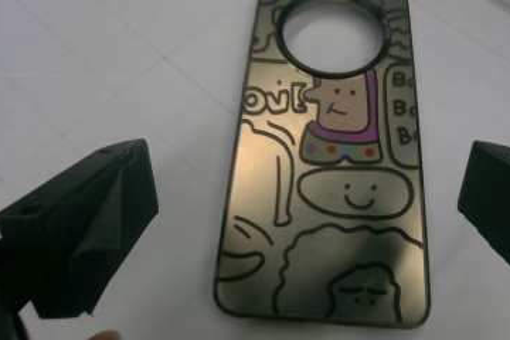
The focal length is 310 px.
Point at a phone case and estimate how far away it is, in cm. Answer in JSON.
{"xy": [323, 251], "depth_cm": 11.6}
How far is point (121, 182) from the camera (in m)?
0.072
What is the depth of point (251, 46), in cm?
14.7
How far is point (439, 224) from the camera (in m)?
0.132
